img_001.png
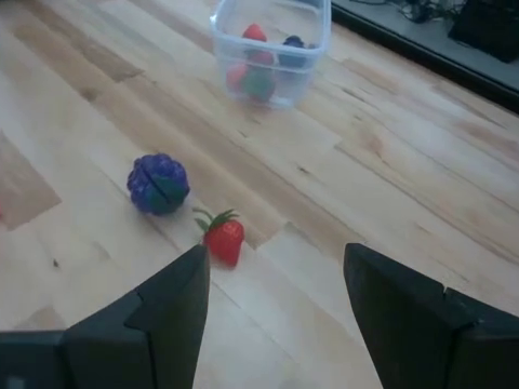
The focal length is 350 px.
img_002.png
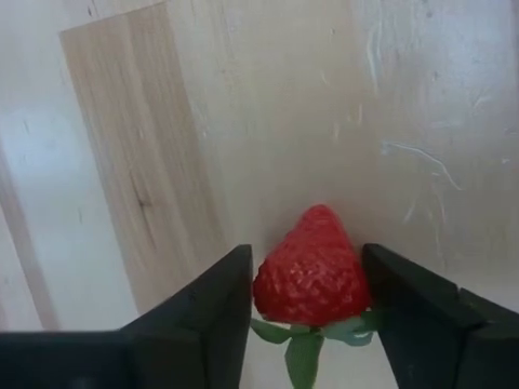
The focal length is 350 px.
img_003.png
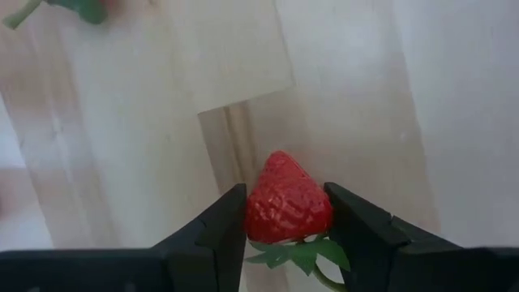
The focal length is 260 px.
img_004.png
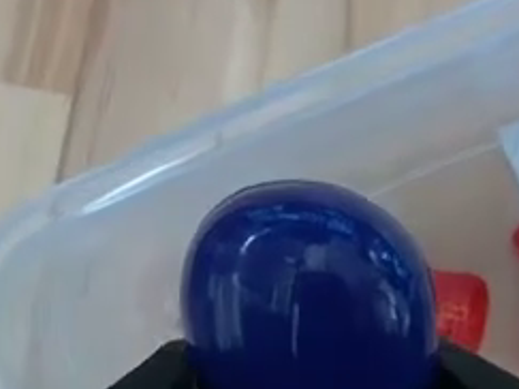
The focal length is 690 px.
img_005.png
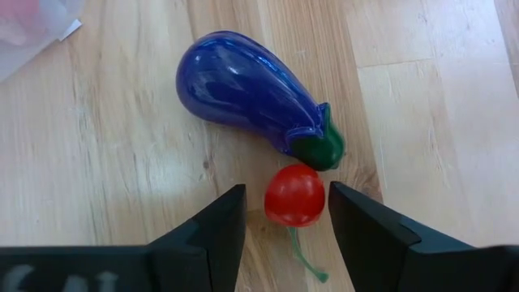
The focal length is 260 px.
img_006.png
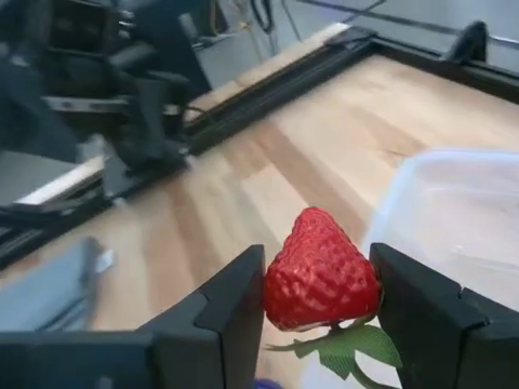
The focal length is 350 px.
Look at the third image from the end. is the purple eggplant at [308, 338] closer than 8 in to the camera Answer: yes
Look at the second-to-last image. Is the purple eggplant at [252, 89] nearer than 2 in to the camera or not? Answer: no
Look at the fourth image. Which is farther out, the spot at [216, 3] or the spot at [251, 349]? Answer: spot at [216, 3]
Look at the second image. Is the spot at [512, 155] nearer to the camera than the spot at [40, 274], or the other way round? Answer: spot at [512, 155]
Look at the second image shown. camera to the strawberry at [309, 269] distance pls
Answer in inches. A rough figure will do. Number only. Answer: 3
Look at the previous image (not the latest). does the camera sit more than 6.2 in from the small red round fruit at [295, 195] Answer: no
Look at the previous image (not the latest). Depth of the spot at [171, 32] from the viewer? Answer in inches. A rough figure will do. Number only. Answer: 5
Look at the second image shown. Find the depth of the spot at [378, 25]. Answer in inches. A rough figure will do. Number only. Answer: 4
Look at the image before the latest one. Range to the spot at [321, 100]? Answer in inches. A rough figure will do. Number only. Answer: 5
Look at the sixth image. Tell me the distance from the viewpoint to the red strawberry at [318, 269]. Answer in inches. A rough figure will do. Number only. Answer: 4
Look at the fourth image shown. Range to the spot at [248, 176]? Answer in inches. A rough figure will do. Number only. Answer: 8
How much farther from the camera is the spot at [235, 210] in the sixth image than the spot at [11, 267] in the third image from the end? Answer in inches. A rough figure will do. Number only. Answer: 7
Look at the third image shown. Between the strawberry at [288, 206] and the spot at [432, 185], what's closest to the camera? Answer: strawberry at [288, 206]
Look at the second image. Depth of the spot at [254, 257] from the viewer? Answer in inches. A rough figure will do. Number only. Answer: 5
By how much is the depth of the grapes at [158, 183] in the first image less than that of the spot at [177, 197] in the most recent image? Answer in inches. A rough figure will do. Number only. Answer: 7
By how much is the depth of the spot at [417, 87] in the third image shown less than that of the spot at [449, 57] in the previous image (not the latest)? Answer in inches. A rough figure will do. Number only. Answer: 1
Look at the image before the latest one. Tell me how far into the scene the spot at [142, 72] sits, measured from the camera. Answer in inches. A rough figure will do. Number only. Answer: 5
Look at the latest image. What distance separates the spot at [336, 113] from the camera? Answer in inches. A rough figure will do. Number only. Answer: 17
